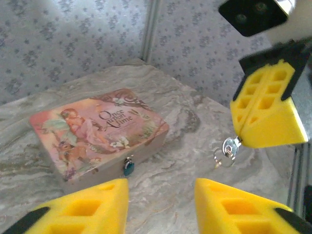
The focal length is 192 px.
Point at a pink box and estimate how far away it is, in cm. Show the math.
Position in the image: (97, 131)
Opposite edges: (48, 154), (162, 118)
Apparent span = sqrt((162 - 48)^2 + (154 - 118)^2) = 120 px
Physical span ≈ 24.6 cm
Depth = focal length * physical span / apparent span = 192 * 24.6 / 120 = 39.4 cm
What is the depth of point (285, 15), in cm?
14.2
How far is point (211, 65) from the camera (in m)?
0.75
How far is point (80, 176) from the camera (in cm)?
31.0
